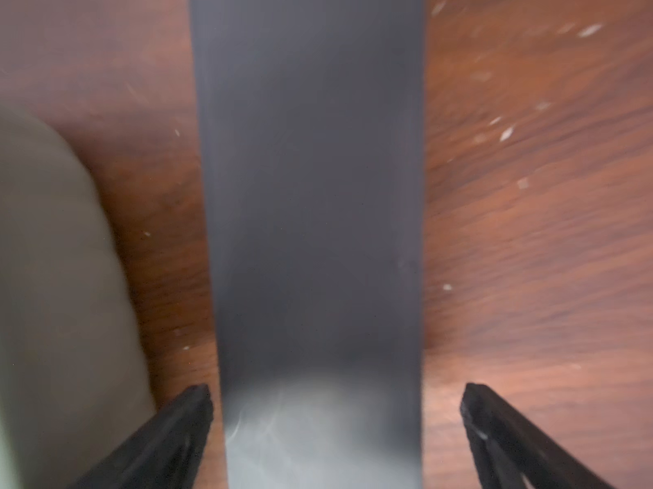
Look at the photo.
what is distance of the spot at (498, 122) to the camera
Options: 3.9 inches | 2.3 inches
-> 3.9 inches
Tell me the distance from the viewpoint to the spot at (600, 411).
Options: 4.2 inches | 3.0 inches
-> 4.2 inches
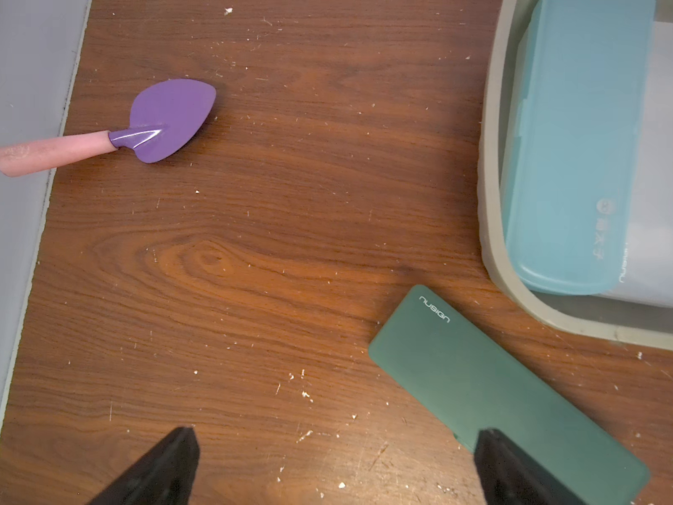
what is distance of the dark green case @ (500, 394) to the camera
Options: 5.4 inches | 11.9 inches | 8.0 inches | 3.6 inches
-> 8.0 inches
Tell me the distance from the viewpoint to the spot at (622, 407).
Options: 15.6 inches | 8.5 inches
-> 8.5 inches
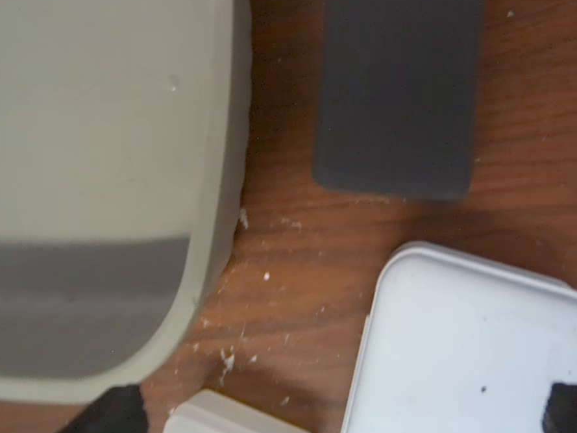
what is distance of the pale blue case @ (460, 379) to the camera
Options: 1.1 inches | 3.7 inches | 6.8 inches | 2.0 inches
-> 6.8 inches
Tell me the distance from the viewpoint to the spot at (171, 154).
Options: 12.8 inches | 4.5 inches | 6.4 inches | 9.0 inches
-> 9.0 inches
